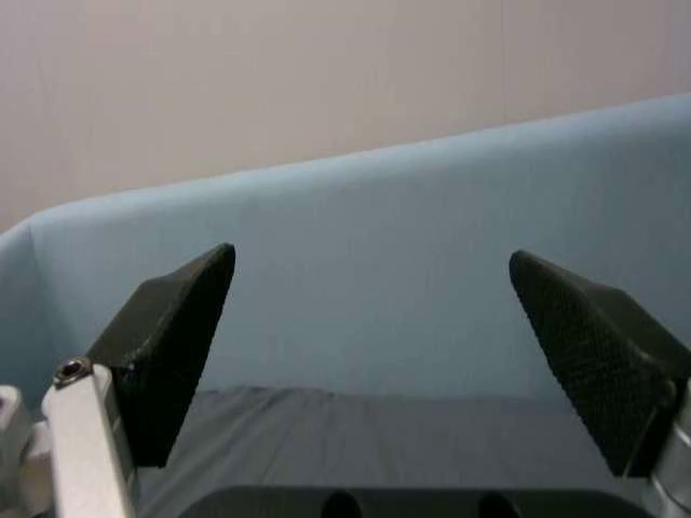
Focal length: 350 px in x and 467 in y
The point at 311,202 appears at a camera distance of 437 millimetres.
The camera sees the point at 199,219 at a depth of 464 millimetres.
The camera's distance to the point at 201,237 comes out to 469 millimetres.
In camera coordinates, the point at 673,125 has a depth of 410 millimetres.
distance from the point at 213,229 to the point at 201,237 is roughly 21 millimetres
